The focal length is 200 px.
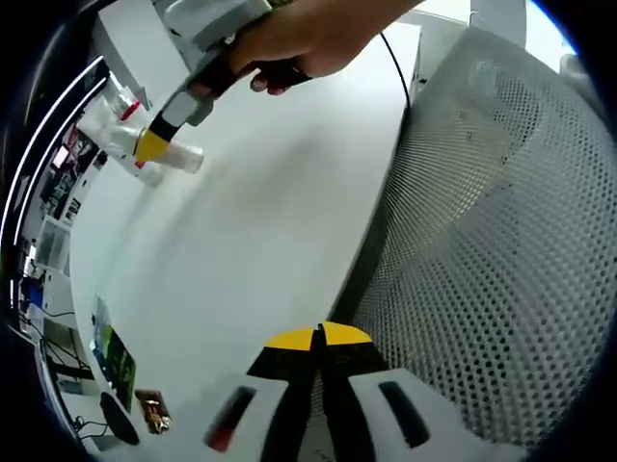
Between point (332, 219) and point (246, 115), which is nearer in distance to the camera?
point (332, 219)

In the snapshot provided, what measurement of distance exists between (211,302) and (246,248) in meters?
0.06

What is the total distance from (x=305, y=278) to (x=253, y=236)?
0.06 m

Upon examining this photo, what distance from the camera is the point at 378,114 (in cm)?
21.3

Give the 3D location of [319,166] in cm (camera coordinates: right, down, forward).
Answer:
(0.7, -6.3, 19.0)

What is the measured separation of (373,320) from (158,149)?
229 millimetres

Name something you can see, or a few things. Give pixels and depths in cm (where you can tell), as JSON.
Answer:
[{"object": "held bottle", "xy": [181, 158], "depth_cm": 17.4}, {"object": "white table", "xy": [260, 231], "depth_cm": 17.0}, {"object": "standing bottles", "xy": [108, 135]}]

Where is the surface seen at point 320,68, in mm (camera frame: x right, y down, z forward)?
(7, -140, 134)

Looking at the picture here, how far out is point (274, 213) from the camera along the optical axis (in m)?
0.17

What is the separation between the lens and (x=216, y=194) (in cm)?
20.3

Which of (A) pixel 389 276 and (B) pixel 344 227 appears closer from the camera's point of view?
(A) pixel 389 276

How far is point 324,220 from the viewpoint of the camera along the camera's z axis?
0.16 metres

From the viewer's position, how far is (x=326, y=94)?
256 millimetres

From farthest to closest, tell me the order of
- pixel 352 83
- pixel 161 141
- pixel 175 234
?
pixel 352 83
pixel 175 234
pixel 161 141

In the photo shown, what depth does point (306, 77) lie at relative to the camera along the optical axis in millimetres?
159

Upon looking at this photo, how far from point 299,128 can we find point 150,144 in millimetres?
168

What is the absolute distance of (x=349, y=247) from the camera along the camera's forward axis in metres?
0.15

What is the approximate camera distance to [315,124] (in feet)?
0.73
